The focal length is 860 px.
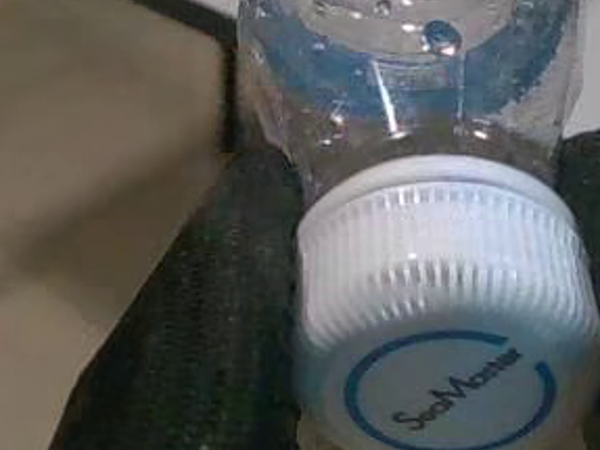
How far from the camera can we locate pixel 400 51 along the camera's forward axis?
0.093 meters

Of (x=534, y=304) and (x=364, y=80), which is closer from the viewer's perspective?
(x=534, y=304)

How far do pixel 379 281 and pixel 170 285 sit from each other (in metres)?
0.017

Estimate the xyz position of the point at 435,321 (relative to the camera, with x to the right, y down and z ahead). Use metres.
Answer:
(0.011, 0.008, 0.070)

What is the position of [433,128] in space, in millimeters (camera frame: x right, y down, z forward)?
(14, -10, 86)

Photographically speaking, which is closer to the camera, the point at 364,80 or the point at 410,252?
the point at 410,252

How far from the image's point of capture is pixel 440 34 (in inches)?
3.67

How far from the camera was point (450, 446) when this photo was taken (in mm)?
83

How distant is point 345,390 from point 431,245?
1.6cm

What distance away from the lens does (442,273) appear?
0.228 feet

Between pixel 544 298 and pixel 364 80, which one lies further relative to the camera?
pixel 364 80

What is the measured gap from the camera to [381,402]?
3.09 inches

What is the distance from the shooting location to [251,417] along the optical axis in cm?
6.3

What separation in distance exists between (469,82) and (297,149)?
2.0cm

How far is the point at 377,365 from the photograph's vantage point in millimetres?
75

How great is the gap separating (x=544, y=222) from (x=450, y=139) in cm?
1.5

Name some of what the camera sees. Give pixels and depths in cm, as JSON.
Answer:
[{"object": "white cap", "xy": [448, 310], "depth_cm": 7.0}]

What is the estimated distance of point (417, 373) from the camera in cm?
7.5
